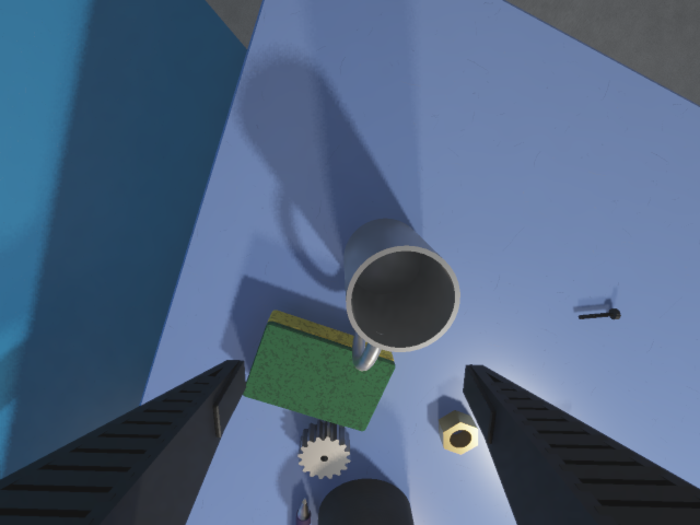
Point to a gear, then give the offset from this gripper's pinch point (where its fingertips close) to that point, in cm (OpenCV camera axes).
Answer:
(324, 450), offset (-2.5, 12.7, 18.8)

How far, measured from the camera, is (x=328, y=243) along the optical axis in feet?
0.943

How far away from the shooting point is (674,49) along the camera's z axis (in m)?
1.016

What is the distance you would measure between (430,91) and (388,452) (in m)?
0.326

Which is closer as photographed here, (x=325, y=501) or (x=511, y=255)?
(x=511, y=255)

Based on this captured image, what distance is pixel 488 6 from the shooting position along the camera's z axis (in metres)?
0.243

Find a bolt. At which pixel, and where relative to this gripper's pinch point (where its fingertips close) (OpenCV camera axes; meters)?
(610, 314), offset (0.225, 0.003, 0.175)

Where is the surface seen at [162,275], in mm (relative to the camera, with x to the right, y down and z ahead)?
(-488, 33, 920)

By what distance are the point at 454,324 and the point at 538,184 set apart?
133 millimetres

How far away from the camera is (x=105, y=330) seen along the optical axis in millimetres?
725

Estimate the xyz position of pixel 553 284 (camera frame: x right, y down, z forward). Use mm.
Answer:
(175, 19, 304)

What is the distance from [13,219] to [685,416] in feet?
2.420

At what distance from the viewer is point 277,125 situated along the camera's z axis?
261 mm

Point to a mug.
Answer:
(396, 291)

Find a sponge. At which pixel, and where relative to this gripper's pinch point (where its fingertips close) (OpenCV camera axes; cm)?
(315,372), offset (-3.0, 4.8, 15.8)

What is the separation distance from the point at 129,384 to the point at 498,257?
3.561ft

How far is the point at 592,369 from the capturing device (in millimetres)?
329

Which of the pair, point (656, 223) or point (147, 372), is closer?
point (656, 223)

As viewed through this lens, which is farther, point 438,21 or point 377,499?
point 377,499

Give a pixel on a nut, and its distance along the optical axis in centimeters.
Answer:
(462, 438), 33.9 centimeters

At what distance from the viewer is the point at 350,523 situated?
0.317 m

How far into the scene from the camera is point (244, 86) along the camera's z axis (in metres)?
0.253
